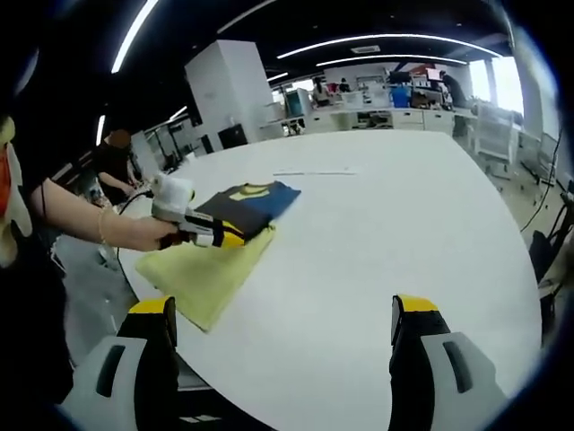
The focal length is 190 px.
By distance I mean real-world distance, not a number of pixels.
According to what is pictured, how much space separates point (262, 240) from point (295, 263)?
0.317ft

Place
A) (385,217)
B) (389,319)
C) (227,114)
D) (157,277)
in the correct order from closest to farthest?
(389,319) → (385,217) → (157,277) → (227,114)

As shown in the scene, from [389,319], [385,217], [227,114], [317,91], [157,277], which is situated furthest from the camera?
[317,91]

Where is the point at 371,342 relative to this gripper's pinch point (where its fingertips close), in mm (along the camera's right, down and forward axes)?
(86, 84, 32)

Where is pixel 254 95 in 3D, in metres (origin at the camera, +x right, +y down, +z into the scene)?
(-0.513, -2.108, 2.821)

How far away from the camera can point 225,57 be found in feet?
7.105

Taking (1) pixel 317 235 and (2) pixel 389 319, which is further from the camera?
(1) pixel 317 235

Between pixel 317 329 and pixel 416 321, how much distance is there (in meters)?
0.158

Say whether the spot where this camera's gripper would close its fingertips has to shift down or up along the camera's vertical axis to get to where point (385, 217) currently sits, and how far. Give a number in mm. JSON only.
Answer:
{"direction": "up", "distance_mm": 52}

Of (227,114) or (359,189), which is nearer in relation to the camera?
(359,189)

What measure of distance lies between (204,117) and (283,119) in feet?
5.558

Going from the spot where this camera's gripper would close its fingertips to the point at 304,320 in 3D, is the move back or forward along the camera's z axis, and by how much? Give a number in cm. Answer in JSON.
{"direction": "forward", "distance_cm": 8.5}

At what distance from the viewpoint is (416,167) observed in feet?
1.454

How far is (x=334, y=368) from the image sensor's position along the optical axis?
14.8 cm

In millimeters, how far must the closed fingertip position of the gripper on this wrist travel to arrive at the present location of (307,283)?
142

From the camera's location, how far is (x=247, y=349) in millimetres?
192

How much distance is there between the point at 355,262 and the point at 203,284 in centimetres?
26.2

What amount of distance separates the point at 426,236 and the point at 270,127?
342.2cm

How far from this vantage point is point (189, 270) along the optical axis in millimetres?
345

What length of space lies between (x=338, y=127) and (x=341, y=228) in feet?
8.244

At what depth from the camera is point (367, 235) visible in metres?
0.302

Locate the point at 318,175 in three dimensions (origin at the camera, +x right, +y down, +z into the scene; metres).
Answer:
(0.106, -0.123, 0.560)

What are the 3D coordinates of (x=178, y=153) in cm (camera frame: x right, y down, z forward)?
(-350.5, -211.3, 543.5)

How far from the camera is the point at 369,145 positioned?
2.265 feet

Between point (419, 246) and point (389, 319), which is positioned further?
point (419, 246)

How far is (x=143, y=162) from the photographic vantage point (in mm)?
4868

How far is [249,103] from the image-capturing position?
277.0cm
